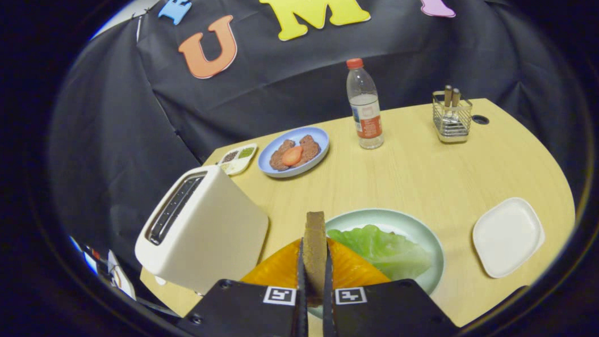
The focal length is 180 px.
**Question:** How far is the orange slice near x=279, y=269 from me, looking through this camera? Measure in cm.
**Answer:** I'd say 9 centimetres.

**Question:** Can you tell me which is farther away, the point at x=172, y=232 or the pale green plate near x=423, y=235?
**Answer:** The pale green plate near x=423, y=235, I'd say.

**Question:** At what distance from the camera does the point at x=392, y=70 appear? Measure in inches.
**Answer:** Around 21 inches.

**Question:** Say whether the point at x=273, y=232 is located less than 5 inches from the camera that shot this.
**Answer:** no

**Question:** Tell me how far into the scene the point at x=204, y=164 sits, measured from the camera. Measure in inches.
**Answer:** Somewhere near 29 inches.

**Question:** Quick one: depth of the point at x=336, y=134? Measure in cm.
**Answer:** 54 centimetres or so.

